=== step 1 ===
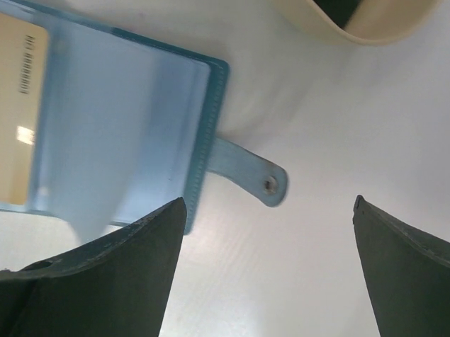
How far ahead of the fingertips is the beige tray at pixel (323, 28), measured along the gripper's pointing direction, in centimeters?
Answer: ~5.1cm
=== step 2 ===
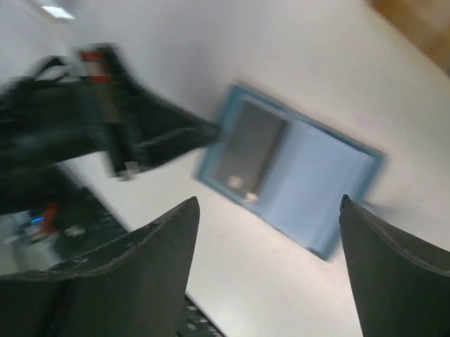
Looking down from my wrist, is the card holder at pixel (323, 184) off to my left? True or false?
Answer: false
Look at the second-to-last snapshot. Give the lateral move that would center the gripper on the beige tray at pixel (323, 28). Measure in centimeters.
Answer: 2.4cm to the right
